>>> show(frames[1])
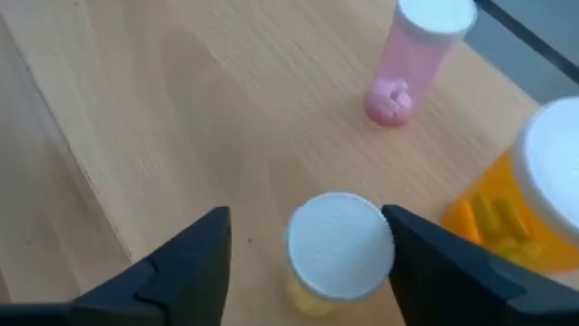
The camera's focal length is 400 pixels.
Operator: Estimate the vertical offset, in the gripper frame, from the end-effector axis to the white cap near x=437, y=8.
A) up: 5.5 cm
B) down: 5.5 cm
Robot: A)
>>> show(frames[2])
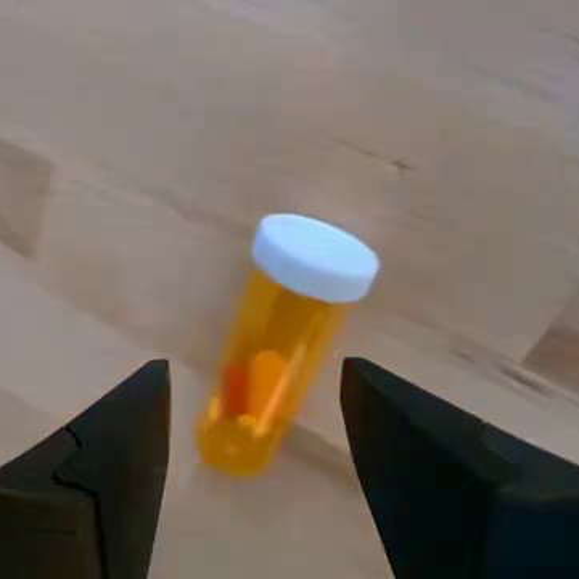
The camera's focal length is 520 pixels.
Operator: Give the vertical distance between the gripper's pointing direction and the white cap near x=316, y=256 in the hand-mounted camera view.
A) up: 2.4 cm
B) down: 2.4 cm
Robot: A)
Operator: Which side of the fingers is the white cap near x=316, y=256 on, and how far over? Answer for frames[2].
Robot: Right: 1.1 cm.
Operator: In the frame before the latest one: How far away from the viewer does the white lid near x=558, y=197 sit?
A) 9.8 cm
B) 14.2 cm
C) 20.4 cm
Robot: A)
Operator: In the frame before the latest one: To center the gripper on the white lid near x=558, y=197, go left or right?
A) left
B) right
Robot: B)
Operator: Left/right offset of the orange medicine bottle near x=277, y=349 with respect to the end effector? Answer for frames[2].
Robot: Right: 0.5 cm.
